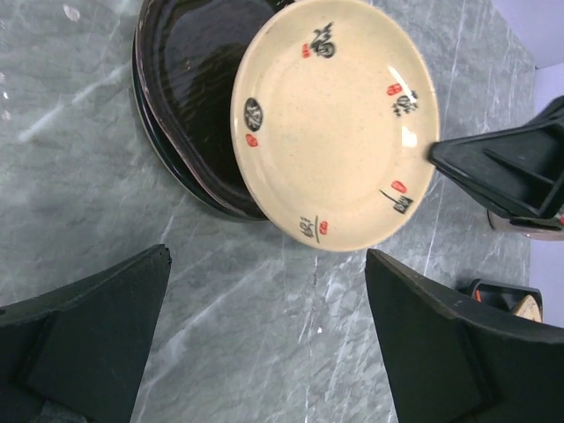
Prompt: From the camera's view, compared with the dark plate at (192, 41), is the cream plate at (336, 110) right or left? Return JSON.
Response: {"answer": "right"}

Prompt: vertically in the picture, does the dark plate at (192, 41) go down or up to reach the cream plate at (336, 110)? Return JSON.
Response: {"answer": "down"}

